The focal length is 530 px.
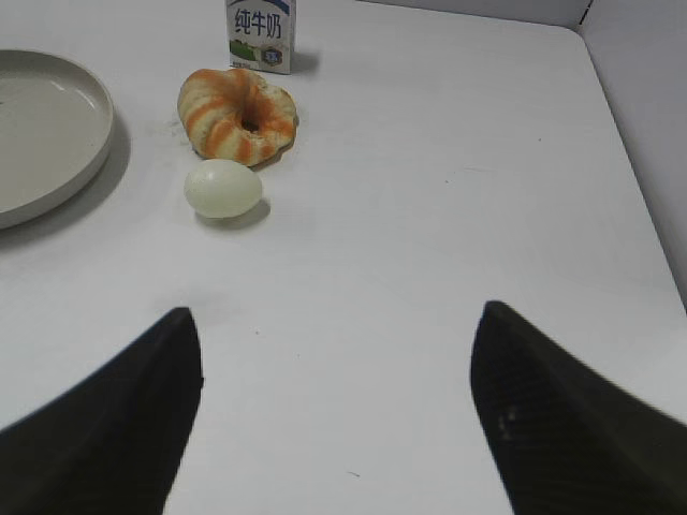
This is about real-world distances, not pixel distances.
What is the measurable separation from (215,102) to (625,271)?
365mm

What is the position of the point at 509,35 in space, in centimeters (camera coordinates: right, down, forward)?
(19.1, -23.7, 62.0)

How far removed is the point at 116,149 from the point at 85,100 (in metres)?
0.06

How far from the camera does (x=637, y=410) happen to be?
7.7 cm

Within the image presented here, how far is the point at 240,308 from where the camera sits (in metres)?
0.38

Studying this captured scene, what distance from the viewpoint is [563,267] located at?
1.384 ft

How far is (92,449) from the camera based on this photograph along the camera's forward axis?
0.07 m

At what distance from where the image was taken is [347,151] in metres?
0.49

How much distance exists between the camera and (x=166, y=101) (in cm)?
51.5

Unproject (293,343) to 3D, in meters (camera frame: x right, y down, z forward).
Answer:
(-0.037, 0.074, 0.370)

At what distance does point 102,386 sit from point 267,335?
11.47 inches

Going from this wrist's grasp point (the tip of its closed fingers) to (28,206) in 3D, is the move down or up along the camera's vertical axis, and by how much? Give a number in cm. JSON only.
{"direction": "up", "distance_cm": 4.8}

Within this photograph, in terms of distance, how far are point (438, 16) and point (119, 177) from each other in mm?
414

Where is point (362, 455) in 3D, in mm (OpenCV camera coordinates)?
(10, 134, 326)

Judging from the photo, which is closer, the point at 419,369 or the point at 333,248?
the point at 419,369

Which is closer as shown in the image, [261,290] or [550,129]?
[261,290]

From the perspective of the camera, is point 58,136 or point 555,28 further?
point 555,28

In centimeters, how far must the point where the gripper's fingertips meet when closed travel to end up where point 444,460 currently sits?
24.3

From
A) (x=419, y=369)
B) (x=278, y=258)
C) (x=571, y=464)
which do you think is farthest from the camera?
(x=278, y=258)

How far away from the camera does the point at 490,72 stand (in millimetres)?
573

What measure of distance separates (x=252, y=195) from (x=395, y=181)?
5.12 inches

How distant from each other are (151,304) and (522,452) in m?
0.33

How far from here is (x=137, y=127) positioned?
491 millimetres

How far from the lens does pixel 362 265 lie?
0.41m

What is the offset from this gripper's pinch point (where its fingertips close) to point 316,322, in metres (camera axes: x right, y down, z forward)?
(-0.020, 0.036, 0.259)

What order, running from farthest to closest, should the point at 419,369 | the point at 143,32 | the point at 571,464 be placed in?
the point at 143,32 → the point at 419,369 → the point at 571,464

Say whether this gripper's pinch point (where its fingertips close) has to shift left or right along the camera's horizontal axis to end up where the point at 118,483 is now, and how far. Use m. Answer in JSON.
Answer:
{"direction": "left", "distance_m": 0.033}
